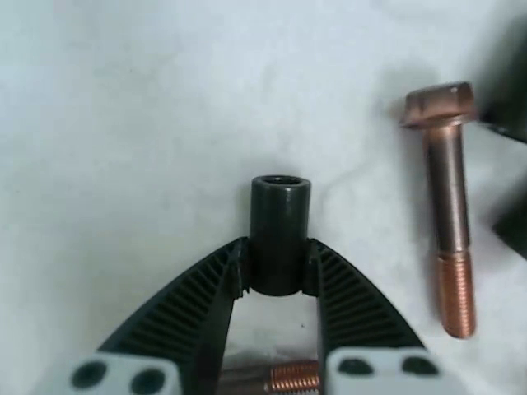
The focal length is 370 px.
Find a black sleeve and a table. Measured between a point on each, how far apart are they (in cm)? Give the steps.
Black sleeve: pixel (280, 216), depth ≈ 11.9 cm
Table: pixel (124, 123), depth ≈ 13.3 cm
Difference across the image ≈ 6.4 cm
Depth difference = 13.3 − 11.9 = 1.4 cm
Straight-line distance = √(difference across the image² + depth difference²) = √(6.4² + 1.4²) = 6.6 cm
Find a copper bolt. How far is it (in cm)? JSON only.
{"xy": [449, 206], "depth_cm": 11.6}
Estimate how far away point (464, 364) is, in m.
0.137
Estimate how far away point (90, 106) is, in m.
0.133
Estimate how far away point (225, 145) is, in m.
0.129
